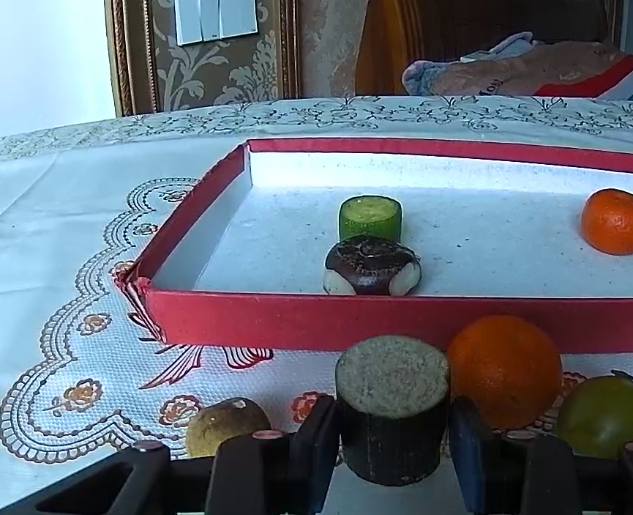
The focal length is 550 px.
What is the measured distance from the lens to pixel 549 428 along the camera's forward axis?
7.08 inches

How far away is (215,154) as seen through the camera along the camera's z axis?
47.1cm

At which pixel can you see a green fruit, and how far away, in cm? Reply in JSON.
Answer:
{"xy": [606, 416], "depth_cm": 15.4}

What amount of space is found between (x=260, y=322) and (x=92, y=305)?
4.28 inches

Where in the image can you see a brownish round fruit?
(227,425)

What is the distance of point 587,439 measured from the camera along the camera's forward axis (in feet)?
0.507

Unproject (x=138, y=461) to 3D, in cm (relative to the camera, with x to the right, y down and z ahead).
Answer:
(-3.3, 3.5, 9.0)

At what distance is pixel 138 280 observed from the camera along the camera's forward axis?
216 millimetres

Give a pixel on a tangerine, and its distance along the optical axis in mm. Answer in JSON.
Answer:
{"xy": [617, 220], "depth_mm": 274}

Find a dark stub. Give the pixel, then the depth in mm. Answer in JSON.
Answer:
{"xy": [392, 420], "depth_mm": 131}

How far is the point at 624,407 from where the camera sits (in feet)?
0.506

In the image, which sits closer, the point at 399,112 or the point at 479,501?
the point at 479,501

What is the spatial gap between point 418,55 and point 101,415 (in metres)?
1.185

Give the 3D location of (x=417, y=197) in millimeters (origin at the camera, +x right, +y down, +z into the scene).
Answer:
(67, -41, 364)

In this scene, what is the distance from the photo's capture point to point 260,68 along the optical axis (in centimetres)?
103.2

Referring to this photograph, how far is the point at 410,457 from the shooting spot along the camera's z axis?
0.453ft

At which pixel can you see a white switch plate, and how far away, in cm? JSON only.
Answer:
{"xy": [213, 17], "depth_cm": 90.7}

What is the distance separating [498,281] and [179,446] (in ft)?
0.577

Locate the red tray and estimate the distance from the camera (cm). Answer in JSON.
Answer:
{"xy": [473, 313], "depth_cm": 20.3}

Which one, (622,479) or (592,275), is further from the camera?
(592,275)

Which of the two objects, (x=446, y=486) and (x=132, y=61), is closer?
(x=446, y=486)

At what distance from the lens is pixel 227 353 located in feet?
0.771

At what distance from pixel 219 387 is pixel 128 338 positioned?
6.0 cm
